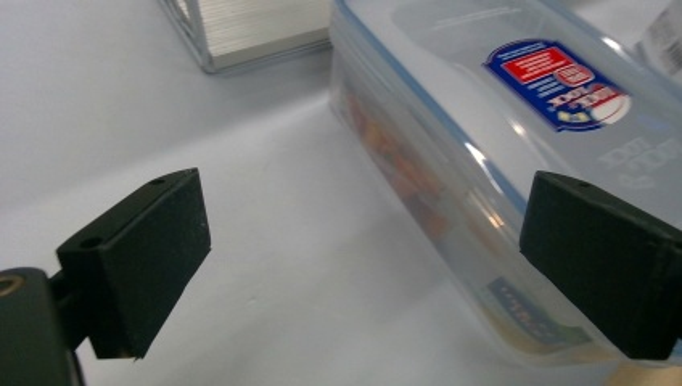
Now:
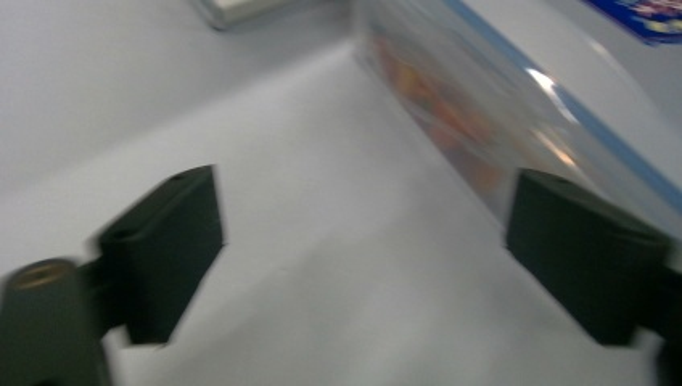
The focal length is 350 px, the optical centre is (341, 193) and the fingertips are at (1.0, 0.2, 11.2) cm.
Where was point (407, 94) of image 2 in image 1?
[373, 146]
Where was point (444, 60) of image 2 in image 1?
[403, 125]
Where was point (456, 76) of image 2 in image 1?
[411, 139]
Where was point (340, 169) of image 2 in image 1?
[310, 208]
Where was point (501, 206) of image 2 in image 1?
[450, 253]
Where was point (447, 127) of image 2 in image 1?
[405, 179]
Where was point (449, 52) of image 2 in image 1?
[406, 120]
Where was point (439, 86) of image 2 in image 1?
[399, 144]
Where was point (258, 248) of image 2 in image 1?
[231, 276]
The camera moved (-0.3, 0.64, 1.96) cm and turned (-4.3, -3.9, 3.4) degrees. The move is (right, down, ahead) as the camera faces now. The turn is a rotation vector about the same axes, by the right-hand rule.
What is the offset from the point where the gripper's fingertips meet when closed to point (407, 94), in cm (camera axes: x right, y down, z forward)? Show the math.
In image 1: (373, 146)
Lens distortion: small
Without the rotation = (373, 146) rotated by (4.3, 3.9, -3.4) degrees = (394, 116)
Parallax in y = 116 - 94 = 22 px
Pixels from centre = 116 - 193 = -77 px
Depth = (focal length · move down - pixels from centre · move ahead) / parallax = (350 · 0.64 - (-77) · 1.96) / 22 = (224 - (-150.92)) / 22 = 374.92 / 22 = 17.0 cm
Right of the camera = (x - centre x) · depth / focal length = (407 - 341) · 17.0 / 350 = 3.2 cm
Down from the camera = (y - centre y) · depth / focal length = (94 - 193) · 17.0 / 350 = -4.8 cm
Offset = (right, down, depth) - fingertips = (3.2, -4.8, 17.0) - (1.0, 0.2, 11.2) = (2.2, -5.0, 5.8) cm
Would the fingertips close on that exact spot? no
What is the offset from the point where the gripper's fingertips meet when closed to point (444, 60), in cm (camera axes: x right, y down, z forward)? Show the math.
In image 1: (403, 125)
Lens distortion: small
Without the rotation = (403, 125) rotated by (4.3, 3.9, -3.4) degrees = (424, 92)
Parallax in y = 92 - 60 = 32 px
Pixels from centre = 92 - 193 = -101 px
Depth = (focal length · move down - pixels from centre · move ahead) / parallax = (350 · 0.64 - (-101) · 1.96) / 32 = (224 - (-197.96)) / 32 = 421.96 / 32 = 13.2 cm
Right of the camera = (x - centre x) · depth / focal length = (444 - 341) · 13.2 / 350 = 3.9 cm
Down from the camera = (y - centre y) · depth / focal length = (60 - 193) · 13.2 / 350 = -5.0 cm
Offset = (right, down, depth) - fingertips = (3.9, -5.0, 13.2) - (1.0, 0.2, 11.2) = (2.9, -5.2, 2.0) cm
Would the fingertips close on that exact spot? no
